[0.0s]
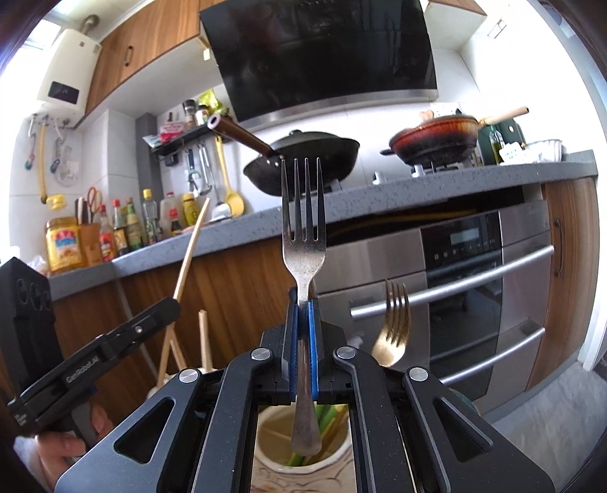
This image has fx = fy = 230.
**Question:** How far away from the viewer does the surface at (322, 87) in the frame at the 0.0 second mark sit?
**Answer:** 771 millimetres

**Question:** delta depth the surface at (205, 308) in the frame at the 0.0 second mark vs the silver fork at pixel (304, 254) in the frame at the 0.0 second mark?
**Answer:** 292 millimetres

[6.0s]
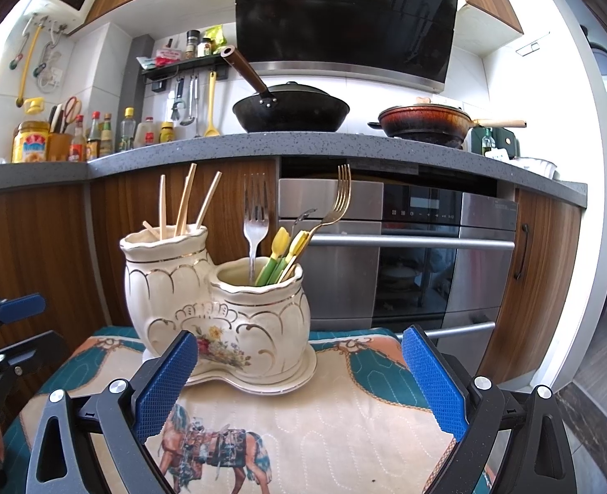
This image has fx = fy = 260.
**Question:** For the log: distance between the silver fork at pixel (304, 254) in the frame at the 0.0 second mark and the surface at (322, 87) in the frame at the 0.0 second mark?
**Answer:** 916 millimetres

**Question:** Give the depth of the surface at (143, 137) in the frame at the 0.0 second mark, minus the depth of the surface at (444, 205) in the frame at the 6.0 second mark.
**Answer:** 355 millimetres

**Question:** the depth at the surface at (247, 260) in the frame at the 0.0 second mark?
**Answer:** 402 millimetres

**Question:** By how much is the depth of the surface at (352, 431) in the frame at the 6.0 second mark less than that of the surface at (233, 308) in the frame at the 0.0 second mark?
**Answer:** 251 millimetres

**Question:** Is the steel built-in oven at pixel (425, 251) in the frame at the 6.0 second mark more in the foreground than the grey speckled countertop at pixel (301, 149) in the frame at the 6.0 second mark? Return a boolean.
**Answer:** false

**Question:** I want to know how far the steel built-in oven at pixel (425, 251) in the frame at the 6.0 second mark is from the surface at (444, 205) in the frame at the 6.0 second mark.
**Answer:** 109 millimetres

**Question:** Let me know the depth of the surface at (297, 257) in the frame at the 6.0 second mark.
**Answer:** 226 millimetres

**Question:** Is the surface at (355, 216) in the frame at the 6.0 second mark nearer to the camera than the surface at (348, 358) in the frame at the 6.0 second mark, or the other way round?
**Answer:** the surface at (348, 358) in the frame at the 6.0 second mark

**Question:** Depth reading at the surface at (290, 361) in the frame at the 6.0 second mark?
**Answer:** 203 millimetres

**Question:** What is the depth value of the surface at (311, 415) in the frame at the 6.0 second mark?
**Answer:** 188 millimetres

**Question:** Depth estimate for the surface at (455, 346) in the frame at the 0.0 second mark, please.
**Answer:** 390 millimetres

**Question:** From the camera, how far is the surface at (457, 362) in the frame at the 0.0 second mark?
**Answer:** 397 millimetres

